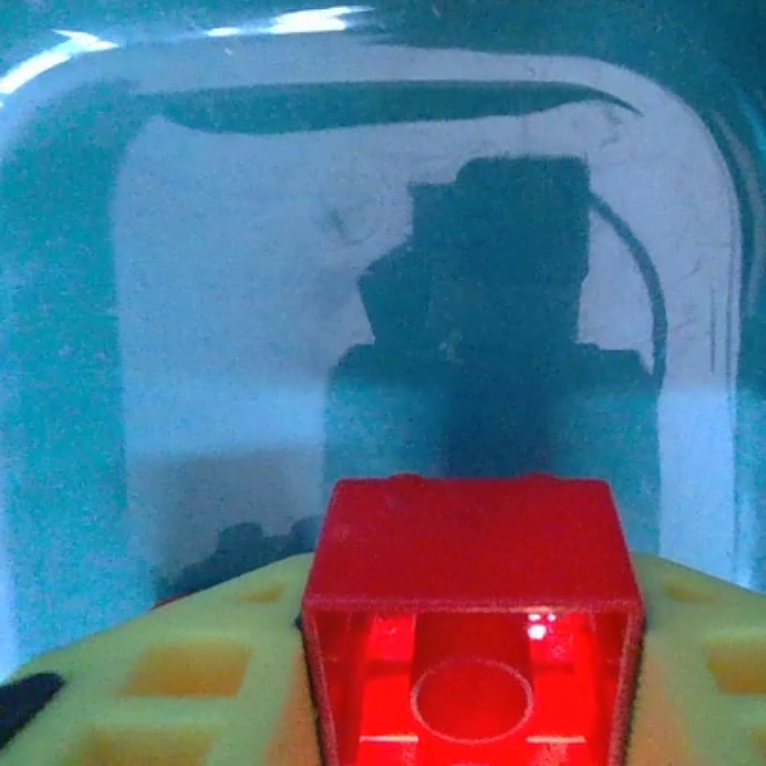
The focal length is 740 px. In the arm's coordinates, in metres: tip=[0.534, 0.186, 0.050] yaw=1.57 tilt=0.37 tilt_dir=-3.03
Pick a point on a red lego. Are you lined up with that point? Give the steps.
Red lego: at (473, 606)
Where the gripper would land: (473, 594)
Gap right in the image ≈ 0.001 m
Gap up in the image ≈ 0.009 m
Image right, in the arm's axes = (cos(yaw), sin(yaw)) = (cos(1.57), sin(1.57)) = (0.001, 1.000)
Image up, in the arm's axes = (-sin(yaw), cos(yaw)) = (-1.000, 0.001)
Move = gap right · image right + gap up · image up = 0.001 · (0.001, 1.000) + 0.009 · (-1.000, 0.001) = (-0.009, 0.001) m
Goal = tip + move = (0.534, 0.186) + (-0.009, 0.001) = (0.525, 0.187) m
Length of the move = √((-0.009)² + 0.001²) = 0.009 m
Lined up (within 0.02 m)? 0.009 < 0.02, so yes
